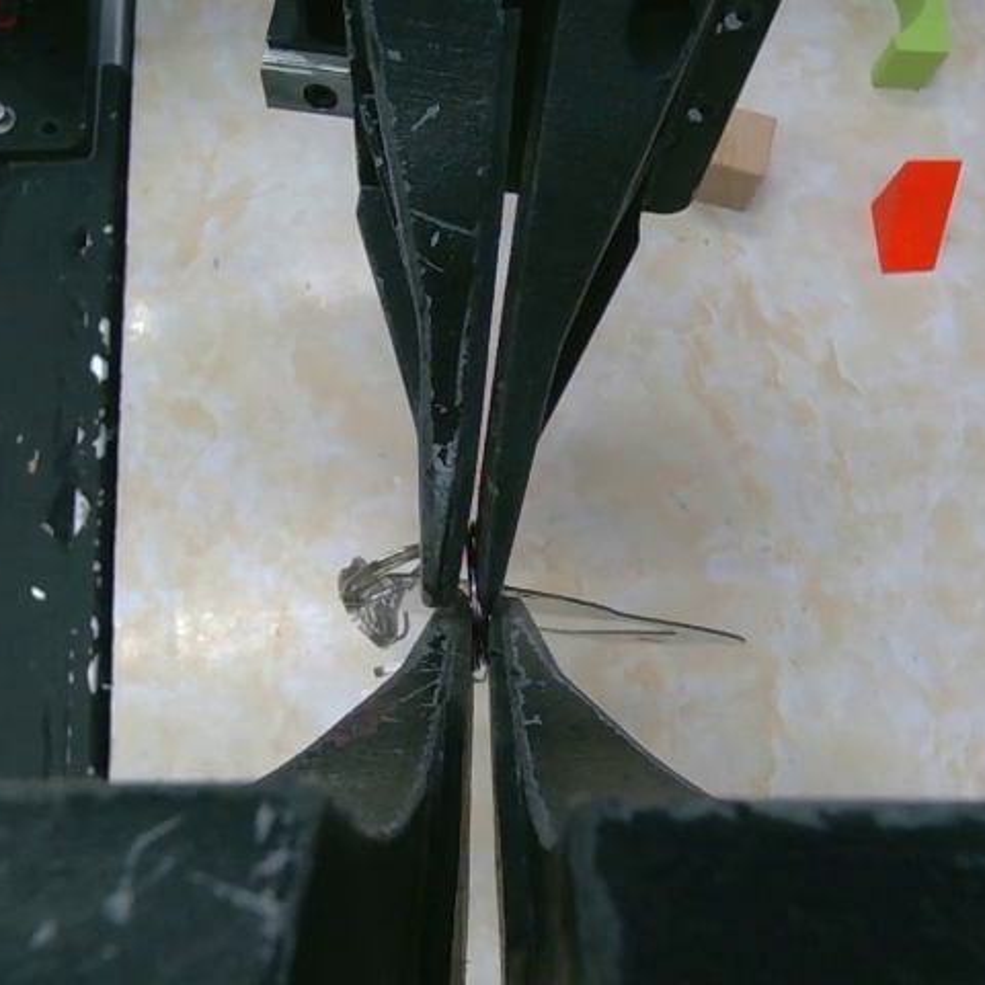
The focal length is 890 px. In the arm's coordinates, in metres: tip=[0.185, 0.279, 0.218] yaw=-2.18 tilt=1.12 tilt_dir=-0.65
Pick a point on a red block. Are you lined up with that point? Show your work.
Red block: pixel (910, 206)
Where the gripper would land if it went straight down: (453, 683)
Offset right in the image ≈ 0.194 m
Offset up in the image ≈ 0.201 m
Image right, in the arm's axes = (cos(yaw), sin(yaw)) = (cos(-2.18), sin(-2.18)) = (-0.572, -0.820)
Image up, in the arm's axes = (-sin(yaw), cos(yaw)) = (0.820, -0.572)
Move = offset right × image right + offset up × image up = 0.194 × (-0.572, -0.820) + 0.201 × (0.820, -0.572) = (0.054, -0.274) m
Goal = tip + move = (0.185, 0.279) + (0.054, -0.274) = (0.239, 0.005) m
Distance to move = √(0.054² + (-0.274)²) = 0.279 m
Lined up (within 0.02 m)? 0.279 ≥ 0.02, so no
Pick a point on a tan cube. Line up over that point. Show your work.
Tan cube: pixel (735, 173)
Where the gripper would land if it went straight down: (453, 683)
Offset right in the image ≈ 0.116 m
Offset up in the image ≈ 0.211 m
Image right, in the arm's axes = (cos(yaw), sin(yaw)) = (cos(-2.18), sin(-2.18)) = (-0.572, -0.820)
Image up, in the arm's axes = (-sin(yaw), cos(yaw)) = (0.820, -0.572)
Move = offset right × image right + offset up × image up = 0.116 × (-0.572, -0.820) + 0.211 × (0.820, -0.572) = (0.107, -0.216) m
Goal = tip + move = (0.185, 0.279) + (0.107, -0.216) = (0.292, 0.063) m
Distance to move = √(0.107² + (-0.216)²) = 0.241 m
Lined up before the move (within 0.02 m)? 0.241 ≥ 0.02, so no
